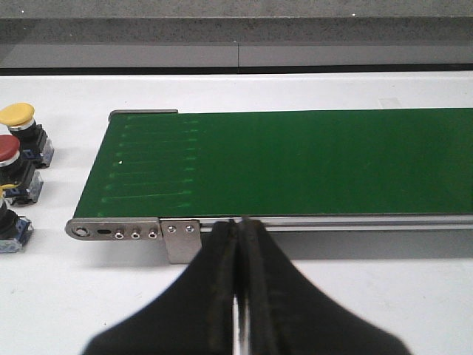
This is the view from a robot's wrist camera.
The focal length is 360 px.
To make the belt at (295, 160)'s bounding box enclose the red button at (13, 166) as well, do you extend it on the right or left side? left
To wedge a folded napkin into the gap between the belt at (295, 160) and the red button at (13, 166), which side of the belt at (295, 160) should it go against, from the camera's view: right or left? left
